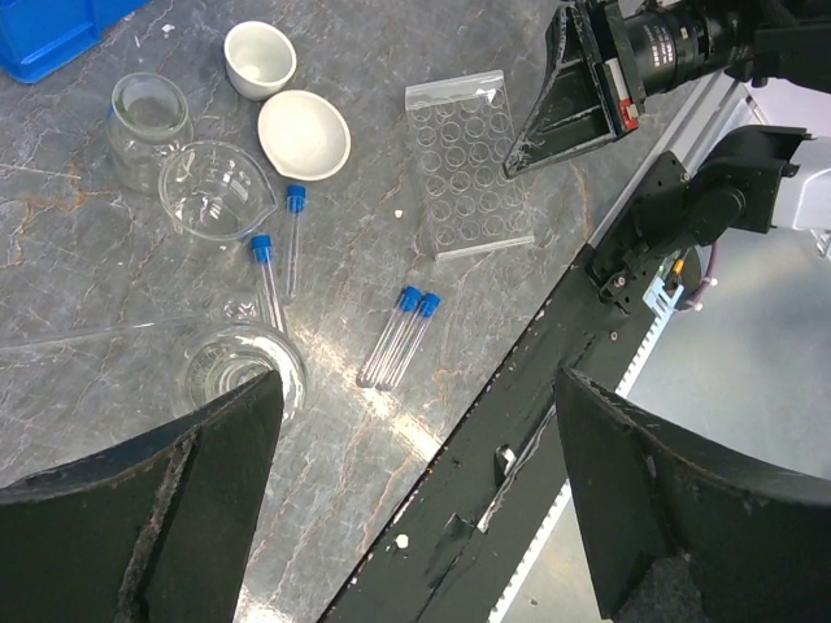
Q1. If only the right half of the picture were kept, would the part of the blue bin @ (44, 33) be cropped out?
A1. yes

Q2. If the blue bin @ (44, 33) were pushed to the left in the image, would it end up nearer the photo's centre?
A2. no

